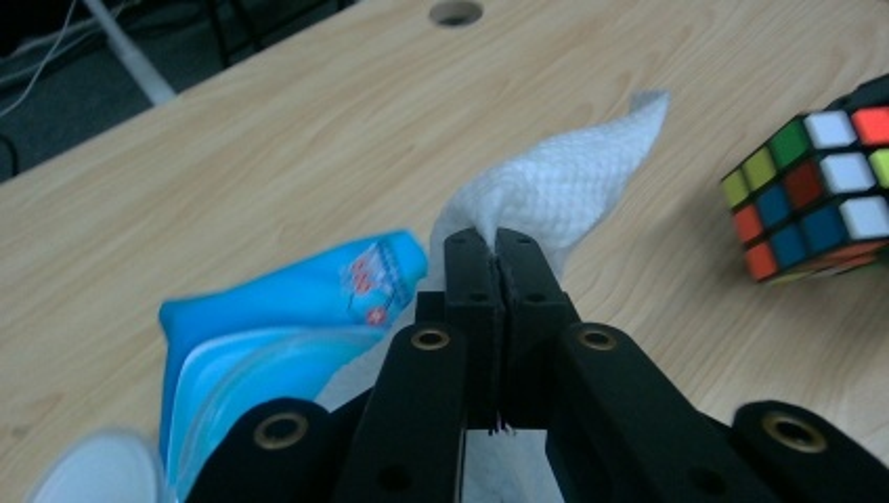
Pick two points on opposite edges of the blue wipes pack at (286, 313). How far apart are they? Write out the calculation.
True span ≈ 11.1 cm
Edges: (162, 408), (398, 230)
Span in the image = √((398 - 162)² + (408 - 230)²) = 296 px
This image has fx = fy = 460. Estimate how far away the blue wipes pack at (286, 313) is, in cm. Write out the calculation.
Distance = focal length · true span / span in the image = 460 · 11.1 / 296 = 17.2 cm
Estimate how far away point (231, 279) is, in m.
0.27
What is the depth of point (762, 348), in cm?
22.4
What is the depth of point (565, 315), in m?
0.08
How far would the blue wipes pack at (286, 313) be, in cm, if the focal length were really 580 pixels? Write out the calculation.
Distance = focal length · true span / span in the image = 580 · 11.1 / 296 = 21.8 cm
